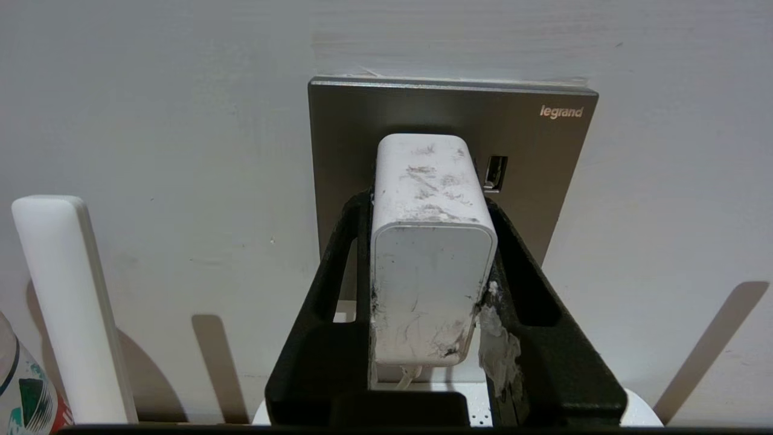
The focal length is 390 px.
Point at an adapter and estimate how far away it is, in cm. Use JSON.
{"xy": [432, 241], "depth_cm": 9.6}
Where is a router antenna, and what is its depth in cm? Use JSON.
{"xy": [67, 302], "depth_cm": 9.2}
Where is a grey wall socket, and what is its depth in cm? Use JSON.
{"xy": [356, 132], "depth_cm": 12.3}
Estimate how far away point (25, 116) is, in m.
0.130
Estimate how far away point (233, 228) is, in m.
0.154
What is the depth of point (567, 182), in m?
0.132
